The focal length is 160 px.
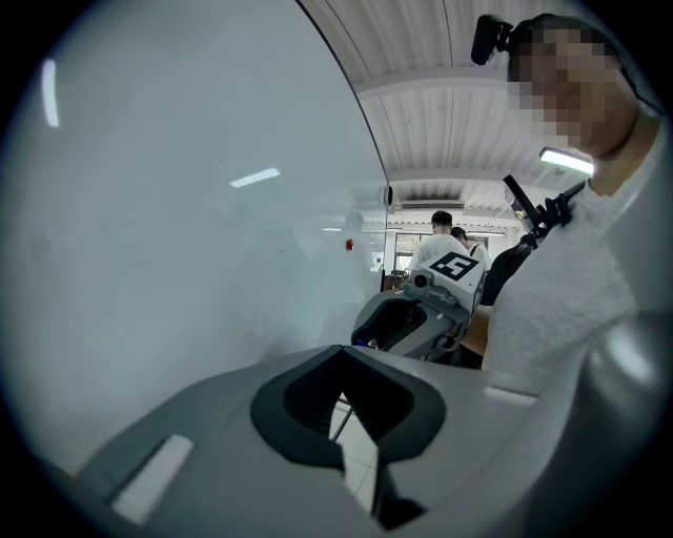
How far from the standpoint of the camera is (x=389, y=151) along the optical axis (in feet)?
7.520

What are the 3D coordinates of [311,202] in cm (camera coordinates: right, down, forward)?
(-4.6, -11.6, 26.5)

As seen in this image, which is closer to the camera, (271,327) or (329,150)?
(271,327)

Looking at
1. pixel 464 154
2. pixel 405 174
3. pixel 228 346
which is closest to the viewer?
pixel 228 346

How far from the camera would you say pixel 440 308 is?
0.164 meters

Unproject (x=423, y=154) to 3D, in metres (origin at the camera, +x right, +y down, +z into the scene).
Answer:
(1.458, -1.939, 2.182)

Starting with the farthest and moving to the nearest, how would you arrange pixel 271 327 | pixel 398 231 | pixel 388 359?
1. pixel 398 231
2. pixel 271 327
3. pixel 388 359

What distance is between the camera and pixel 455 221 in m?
3.982

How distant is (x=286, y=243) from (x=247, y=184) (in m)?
0.094

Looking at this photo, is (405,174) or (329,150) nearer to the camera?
(329,150)

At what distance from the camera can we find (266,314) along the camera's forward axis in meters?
0.191

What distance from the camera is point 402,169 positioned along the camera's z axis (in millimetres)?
2712

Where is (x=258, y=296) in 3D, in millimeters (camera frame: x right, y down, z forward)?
(-96, 35, 178)

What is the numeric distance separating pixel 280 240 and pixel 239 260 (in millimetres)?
68

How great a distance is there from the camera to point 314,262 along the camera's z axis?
0.290 metres

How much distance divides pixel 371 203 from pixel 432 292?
21.74 inches

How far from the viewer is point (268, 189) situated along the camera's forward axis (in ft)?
0.575

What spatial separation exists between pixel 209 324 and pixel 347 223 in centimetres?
37.5

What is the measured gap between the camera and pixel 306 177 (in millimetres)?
243

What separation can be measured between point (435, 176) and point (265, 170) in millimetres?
3347

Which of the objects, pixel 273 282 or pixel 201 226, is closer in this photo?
pixel 201 226

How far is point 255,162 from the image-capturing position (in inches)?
5.86

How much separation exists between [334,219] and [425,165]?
3217 mm
